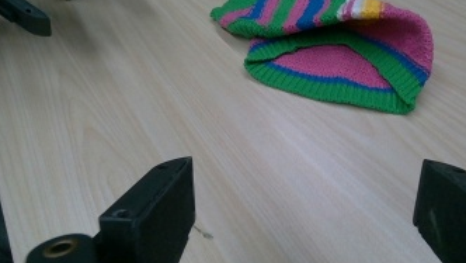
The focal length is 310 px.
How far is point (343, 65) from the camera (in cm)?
25.3
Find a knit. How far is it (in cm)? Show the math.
Position in the image: (341, 45)
Edges: (218, 22), (431, 58)
Apparent size = √((431 - 218)² + (58 - 22)²) = 216 px
True size ≈ 19.0 cm
Depth = focal length × true size / apparent size = 310 × 19.0 / 216 = 27.3 cm
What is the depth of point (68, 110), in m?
0.25
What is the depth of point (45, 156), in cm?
22.8
